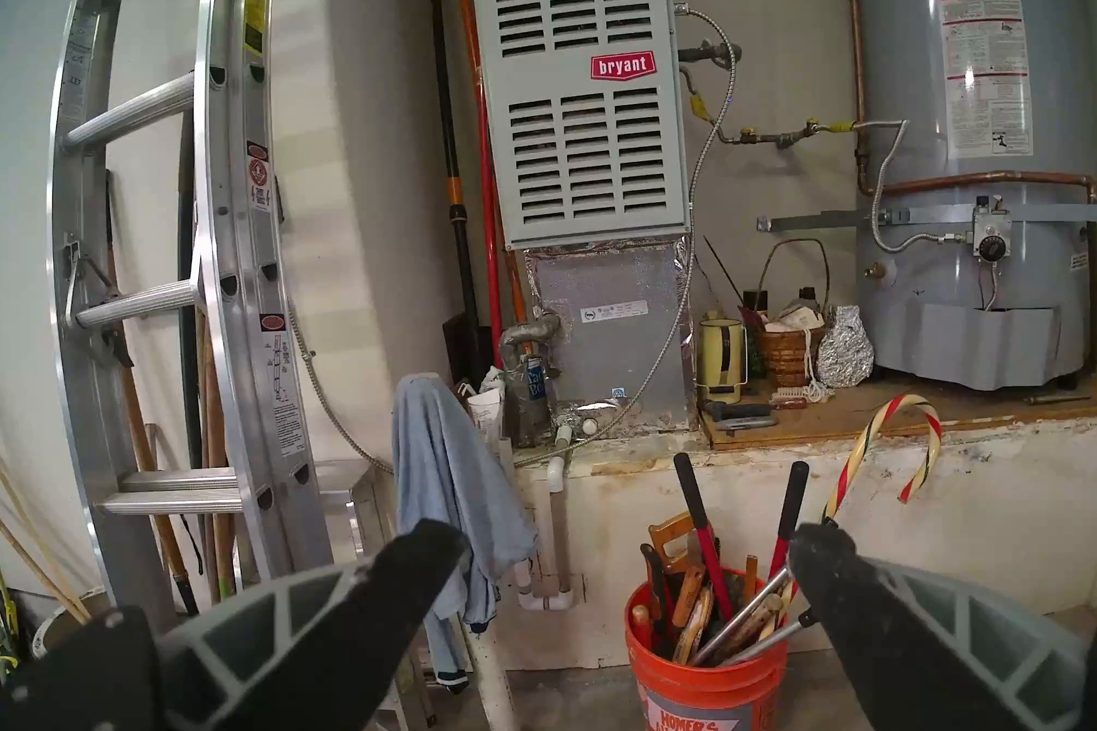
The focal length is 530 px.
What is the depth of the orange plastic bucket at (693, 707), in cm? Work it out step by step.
Physical span ~ 26.9 cm
Edges: (630, 661), (777, 690)
Apparent span = sqrt((777 - 630)**2 + (690 - 661)**2) = 150 px
Depth = focal length * physical span / apparent span = 530 * 26.9 / 150 = 95.0 cm
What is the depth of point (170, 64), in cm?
80.9
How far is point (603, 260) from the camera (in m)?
1.163
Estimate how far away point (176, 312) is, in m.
1.029
